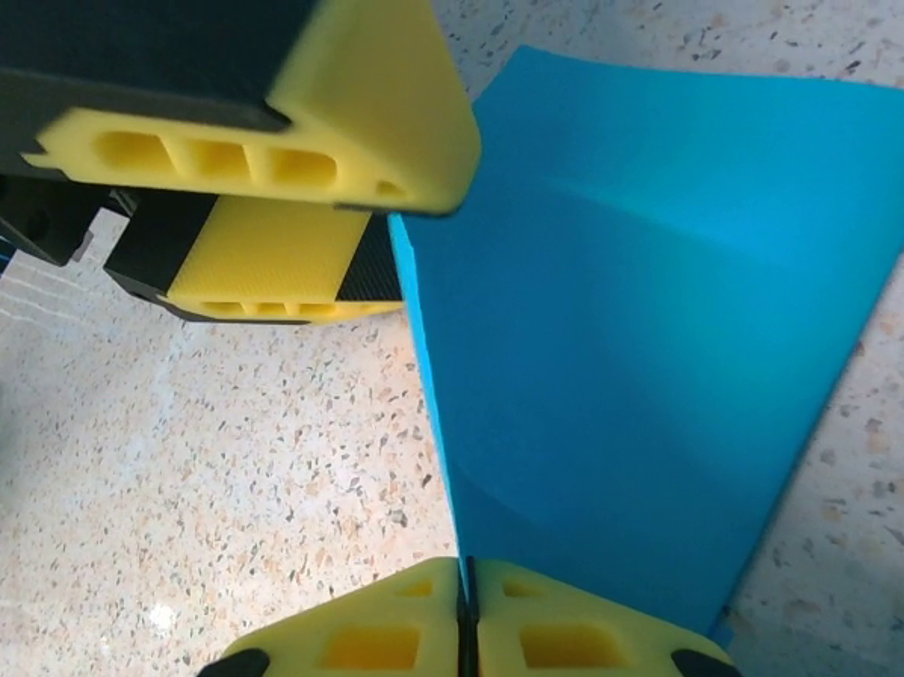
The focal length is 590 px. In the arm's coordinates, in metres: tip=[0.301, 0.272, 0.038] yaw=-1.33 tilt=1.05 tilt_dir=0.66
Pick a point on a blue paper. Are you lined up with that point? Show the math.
Blue paper: pixel (643, 301)
Going straight down, the gripper lands at: (560, 600)
Gap right in the picture ~ 0.027 m
Gap up in the picture ~ 0.055 m
Picture right, in the arm's axes = (cos(yaw), sin(yaw)) = (cos(-1.33), sin(-1.33)) = (0.238, -0.971)
Picture up, in the arm's axes = (-sin(yaw), cos(yaw)) = (0.971, 0.238)
Move = gap right * picture right + gap up * picture up = 0.027 * (0.238, -0.971) + 0.055 * (0.971, 0.238) = (0.060, -0.013) m
Goal = tip + move = (0.301, 0.272) + (0.060, -0.013) = (0.361, 0.259) m
Distance to move = sqrt(0.060**2 + (-0.013)**2) = 0.061 m
Lined up (within 0.02 m)? 0.061 >= 0.02, so no
